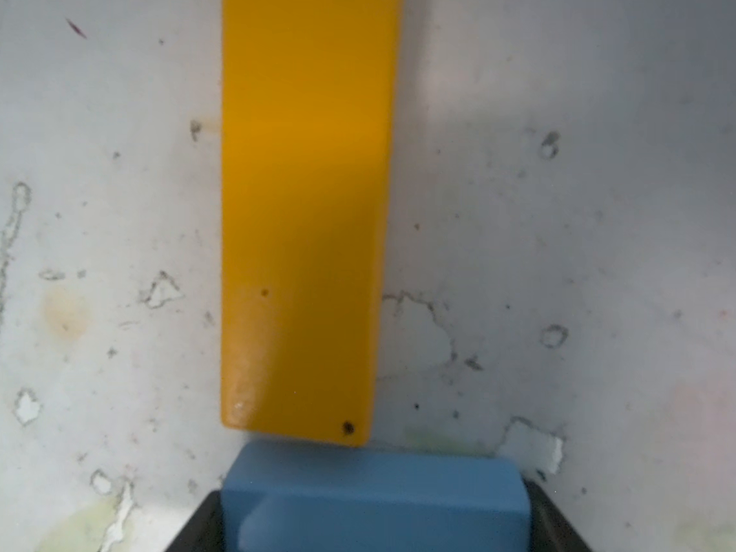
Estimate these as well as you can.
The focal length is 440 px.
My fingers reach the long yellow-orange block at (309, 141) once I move 0.9 cm left, 7.1 cm up and 0.9 cm forward.
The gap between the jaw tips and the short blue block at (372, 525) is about 1.6 cm.
